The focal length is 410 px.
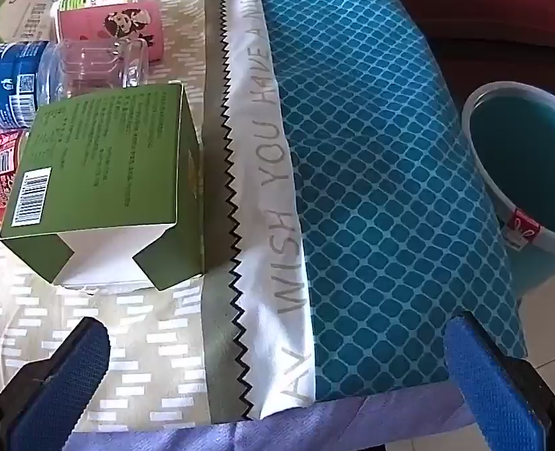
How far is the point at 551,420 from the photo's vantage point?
0.205ft

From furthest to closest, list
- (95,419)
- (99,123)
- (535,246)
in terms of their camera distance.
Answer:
(535,246)
(99,123)
(95,419)

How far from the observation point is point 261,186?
25.5cm

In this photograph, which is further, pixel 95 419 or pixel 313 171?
pixel 313 171

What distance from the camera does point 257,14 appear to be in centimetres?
35.0

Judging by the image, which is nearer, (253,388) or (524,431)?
(524,431)

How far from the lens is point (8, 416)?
63 mm

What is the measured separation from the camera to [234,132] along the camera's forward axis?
0.899 ft

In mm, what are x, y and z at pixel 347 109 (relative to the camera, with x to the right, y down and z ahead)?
(52, -86, 293)

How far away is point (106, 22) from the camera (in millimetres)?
275

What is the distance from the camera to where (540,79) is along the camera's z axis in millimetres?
830

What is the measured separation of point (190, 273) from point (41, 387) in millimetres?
148

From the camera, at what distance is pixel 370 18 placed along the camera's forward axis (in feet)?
1.161

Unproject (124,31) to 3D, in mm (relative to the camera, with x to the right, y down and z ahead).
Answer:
(-122, -153, 282)

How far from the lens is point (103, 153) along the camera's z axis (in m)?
0.195

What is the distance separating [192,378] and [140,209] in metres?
0.088

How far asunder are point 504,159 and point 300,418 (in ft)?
1.555

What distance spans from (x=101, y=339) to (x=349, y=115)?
0.240 m

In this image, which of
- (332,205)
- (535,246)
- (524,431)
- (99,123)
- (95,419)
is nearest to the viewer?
(524,431)

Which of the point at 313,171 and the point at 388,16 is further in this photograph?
the point at 388,16

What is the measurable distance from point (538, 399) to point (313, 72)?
0.298 metres

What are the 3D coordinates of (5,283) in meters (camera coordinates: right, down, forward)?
(-0.177, 0.040, 0.223)

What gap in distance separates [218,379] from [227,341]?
0.020 metres
